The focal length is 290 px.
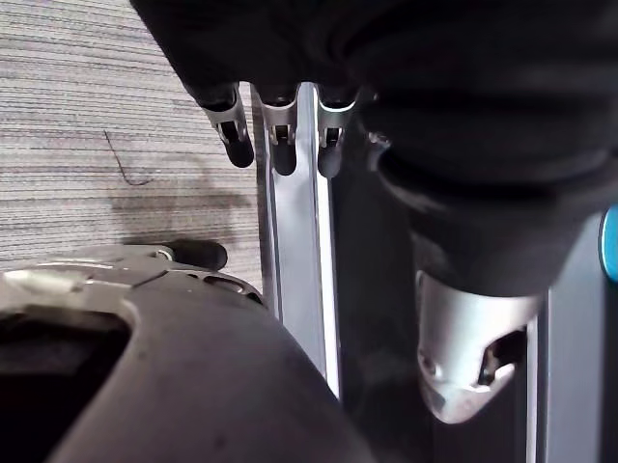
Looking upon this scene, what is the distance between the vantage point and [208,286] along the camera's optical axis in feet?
0.44

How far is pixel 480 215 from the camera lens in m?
0.06

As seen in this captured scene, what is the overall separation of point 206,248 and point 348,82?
1.777 ft

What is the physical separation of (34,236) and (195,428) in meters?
0.60

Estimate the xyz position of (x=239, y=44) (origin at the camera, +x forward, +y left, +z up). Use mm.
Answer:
(75, 20, 50)

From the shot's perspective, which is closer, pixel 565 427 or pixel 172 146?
pixel 565 427

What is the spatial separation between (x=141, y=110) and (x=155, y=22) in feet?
1.85

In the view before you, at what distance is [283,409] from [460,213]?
6.4cm

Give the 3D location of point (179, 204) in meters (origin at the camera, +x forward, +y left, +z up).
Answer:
(0.557, 0.263, 0.066)

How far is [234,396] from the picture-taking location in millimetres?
75

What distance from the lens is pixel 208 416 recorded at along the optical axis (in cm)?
6.8

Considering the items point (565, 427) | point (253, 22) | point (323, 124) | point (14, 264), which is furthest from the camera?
point (14, 264)

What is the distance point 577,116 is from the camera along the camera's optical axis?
4.7 cm

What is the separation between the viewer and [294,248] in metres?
0.51

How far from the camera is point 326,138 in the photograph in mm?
162

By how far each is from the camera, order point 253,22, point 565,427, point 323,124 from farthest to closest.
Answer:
point 565,427, point 323,124, point 253,22

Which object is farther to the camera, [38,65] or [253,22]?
[38,65]

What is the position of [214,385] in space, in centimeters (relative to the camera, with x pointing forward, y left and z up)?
(7.6, 2.7, -3.8)

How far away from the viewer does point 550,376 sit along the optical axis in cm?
18.8

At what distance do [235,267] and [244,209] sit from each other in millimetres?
120

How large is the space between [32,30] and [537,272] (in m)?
0.74

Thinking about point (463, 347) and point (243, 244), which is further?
point (243, 244)

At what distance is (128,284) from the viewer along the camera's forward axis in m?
0.13
